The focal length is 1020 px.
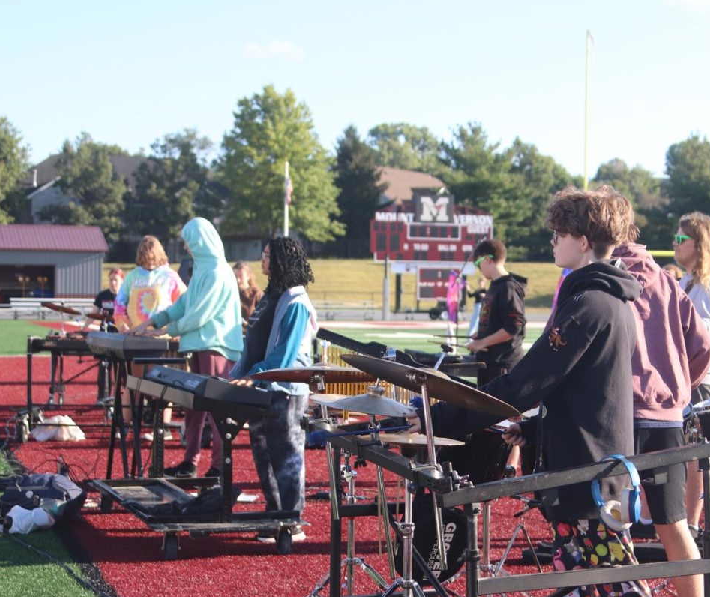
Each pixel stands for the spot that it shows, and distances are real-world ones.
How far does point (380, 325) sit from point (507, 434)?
35291 millimetres

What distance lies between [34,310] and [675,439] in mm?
43313

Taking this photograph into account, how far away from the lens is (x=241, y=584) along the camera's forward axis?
18.7ft

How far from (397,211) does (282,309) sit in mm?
42426

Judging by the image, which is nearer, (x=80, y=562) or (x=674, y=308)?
(x=674, y=308)

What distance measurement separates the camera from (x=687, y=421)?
5079 mm

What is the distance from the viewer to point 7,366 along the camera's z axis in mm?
19450

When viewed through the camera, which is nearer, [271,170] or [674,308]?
[674,308]

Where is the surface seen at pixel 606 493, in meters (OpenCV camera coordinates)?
(0.84, 0.65, 3.42)

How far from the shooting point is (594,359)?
351 centimetres

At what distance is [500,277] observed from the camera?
8.44m

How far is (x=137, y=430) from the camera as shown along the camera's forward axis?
7719 mm

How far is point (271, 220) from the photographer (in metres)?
78.4

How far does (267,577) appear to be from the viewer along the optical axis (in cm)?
585

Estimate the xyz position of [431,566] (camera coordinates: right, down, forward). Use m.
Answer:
(0.34, 1.19, 4.54)

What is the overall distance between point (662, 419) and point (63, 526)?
14.3 feet

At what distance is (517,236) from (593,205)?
247 feet

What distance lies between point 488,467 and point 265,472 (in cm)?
259

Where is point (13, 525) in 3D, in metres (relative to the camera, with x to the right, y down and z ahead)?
(-2.26, 1.50, 6.71)

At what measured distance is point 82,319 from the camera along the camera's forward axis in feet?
62.0

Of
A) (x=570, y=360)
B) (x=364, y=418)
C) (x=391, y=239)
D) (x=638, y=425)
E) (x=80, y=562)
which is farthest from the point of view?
(x=391, y=239)

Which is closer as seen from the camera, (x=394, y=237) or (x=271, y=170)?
(x=394, y=237)

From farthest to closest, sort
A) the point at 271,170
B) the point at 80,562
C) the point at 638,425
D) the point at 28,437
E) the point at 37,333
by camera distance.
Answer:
the point at 271,170
the point at 37,333
the point at 28,437
the point at 80,562
the point at 638,425
